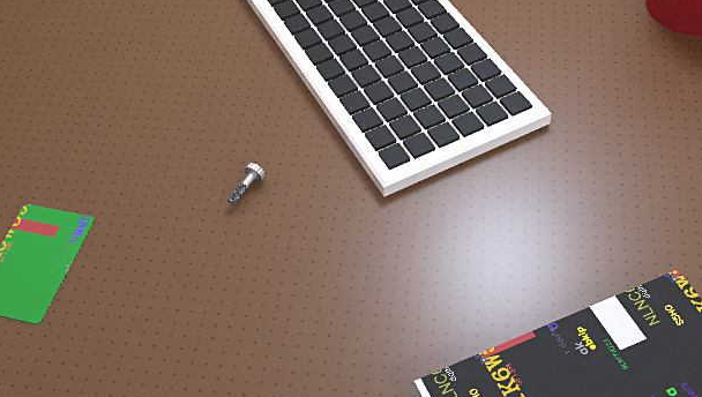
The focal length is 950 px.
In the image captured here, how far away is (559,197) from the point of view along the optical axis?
24.58 inches

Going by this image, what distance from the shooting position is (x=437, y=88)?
0.668m

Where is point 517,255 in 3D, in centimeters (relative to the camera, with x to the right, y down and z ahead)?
(10.4, 3.6, 59.8)

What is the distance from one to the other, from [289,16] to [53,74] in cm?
18.7

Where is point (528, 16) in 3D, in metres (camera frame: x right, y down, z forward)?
(0.135, -0.139, 0.733)

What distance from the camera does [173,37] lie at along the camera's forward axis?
74.3 centimetres

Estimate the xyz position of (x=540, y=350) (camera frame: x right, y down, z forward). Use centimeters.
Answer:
(10.6, 8.5, 53.1)

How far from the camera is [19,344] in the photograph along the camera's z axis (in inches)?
22.74

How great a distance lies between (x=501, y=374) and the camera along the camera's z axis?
523 millimetres

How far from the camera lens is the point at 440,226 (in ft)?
2.018

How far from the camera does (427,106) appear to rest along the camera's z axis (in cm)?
65.8

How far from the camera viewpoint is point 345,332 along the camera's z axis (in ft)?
1.871

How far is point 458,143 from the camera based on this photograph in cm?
64.0
